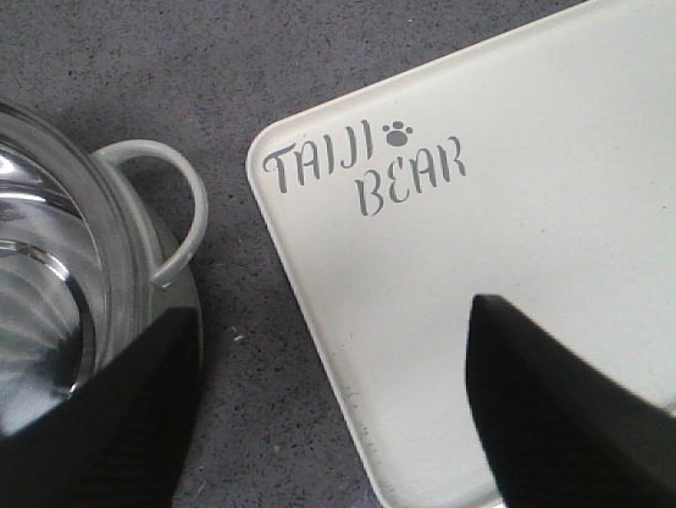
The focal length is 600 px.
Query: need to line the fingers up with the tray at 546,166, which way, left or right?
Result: Right for the tray at 546,166.
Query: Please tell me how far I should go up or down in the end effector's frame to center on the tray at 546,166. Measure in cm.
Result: Shift 6.3 centimeters down.
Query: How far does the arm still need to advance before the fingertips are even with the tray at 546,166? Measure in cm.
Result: Around 27.8 centimeters to go.
